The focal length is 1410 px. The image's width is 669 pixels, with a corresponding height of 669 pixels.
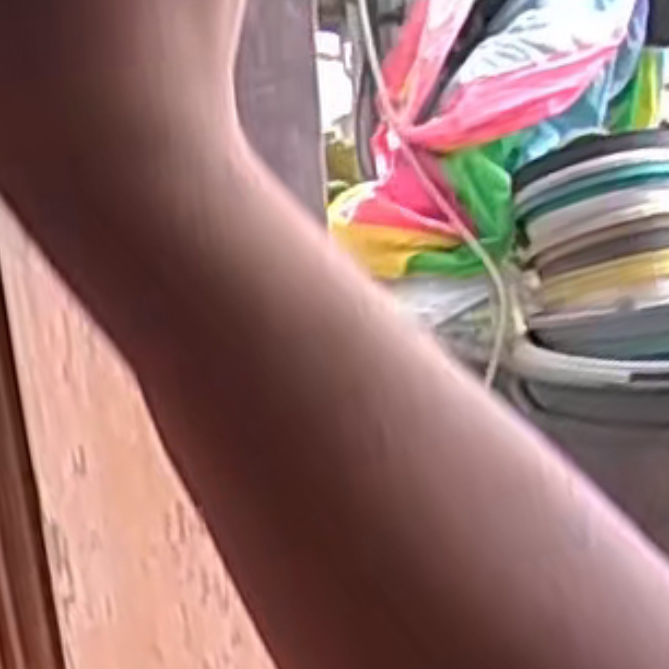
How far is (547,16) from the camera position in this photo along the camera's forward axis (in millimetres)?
1748

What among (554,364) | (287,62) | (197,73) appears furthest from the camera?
(554,364)

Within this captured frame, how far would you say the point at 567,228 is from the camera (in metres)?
1.638

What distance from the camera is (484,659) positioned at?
29.6 centimetres

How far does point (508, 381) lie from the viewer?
5.371 feet

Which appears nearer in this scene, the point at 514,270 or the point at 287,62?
the point at 287,62

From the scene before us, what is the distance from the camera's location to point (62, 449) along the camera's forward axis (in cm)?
38.1

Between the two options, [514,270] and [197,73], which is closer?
[197,73]

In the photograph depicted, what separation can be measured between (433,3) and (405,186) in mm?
278

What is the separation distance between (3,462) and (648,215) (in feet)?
4.334

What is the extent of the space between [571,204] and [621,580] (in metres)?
1.359

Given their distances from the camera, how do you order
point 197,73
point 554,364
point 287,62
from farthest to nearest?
point 554,364 > point 287,62 > point 197,73

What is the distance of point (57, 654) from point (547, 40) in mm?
1451

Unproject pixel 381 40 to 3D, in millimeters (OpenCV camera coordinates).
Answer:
(62, -376, 1857)

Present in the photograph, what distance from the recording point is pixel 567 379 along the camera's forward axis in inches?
60.64

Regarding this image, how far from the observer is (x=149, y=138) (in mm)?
290

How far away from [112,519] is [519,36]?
142.8cm

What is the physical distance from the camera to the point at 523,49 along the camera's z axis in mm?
1729

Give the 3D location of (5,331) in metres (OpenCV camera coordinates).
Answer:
(-0.081, 0.000, 0.357)

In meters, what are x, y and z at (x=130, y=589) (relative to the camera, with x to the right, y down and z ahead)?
(-0.060, 0.074, 0.411)

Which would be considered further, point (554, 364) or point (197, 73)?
point (554, 364)

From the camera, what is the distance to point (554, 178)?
5.378 ft

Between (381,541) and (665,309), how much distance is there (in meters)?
1.343
